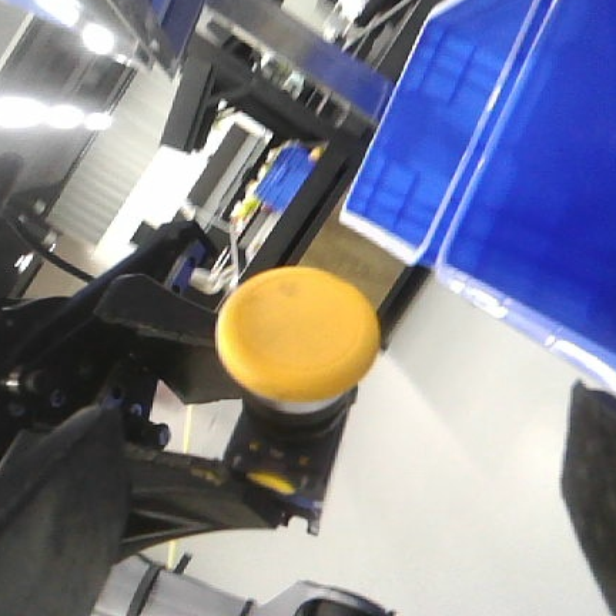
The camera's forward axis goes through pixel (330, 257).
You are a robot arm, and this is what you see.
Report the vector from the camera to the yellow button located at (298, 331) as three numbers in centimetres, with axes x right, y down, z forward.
-0.7, 1.7, 16.2

